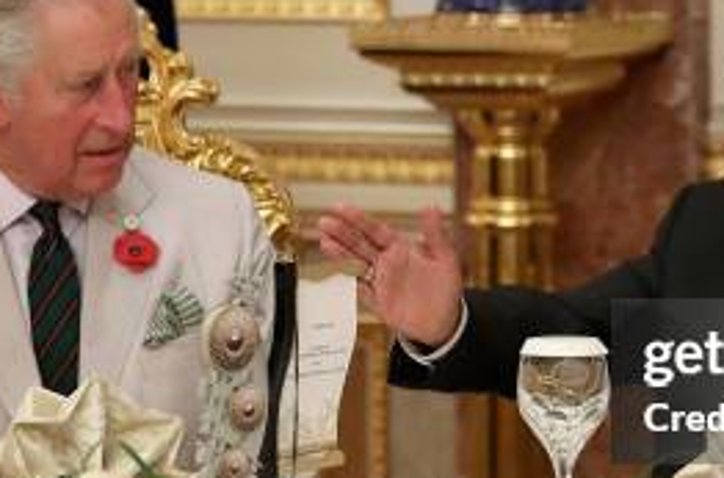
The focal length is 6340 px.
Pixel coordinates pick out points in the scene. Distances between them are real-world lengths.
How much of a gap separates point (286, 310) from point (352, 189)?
5.24m

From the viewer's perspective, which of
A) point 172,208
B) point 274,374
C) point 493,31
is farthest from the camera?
point 493,31

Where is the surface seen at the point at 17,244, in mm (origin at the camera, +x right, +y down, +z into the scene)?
(-363, 6, 6698)

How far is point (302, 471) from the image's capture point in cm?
578

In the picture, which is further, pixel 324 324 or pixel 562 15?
pixel 562 15

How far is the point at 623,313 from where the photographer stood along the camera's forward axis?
18.4ft

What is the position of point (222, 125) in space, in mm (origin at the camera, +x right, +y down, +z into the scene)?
(-244, -198, 11082)

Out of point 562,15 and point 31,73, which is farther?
point 562,15

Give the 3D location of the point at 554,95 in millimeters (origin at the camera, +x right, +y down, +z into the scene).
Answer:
(299, -224, 9870)

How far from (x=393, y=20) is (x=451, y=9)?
20cm

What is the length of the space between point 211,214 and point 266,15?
4166 mm

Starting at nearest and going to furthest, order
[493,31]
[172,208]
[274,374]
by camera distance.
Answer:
[274,374], [172,208], [493,31]

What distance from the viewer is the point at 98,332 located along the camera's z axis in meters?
6.60

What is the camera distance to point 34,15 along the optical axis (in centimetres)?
665

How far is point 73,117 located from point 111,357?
0.83ft

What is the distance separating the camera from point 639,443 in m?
5.34

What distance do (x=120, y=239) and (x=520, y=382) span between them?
124 cm

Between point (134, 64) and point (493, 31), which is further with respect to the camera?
point (493, 31)

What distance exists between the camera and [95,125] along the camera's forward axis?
260 inches

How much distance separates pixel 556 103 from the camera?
9.99m

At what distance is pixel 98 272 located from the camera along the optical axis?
666 centimetres

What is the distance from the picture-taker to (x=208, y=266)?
6.78 metres

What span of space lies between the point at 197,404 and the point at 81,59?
40 centimetres
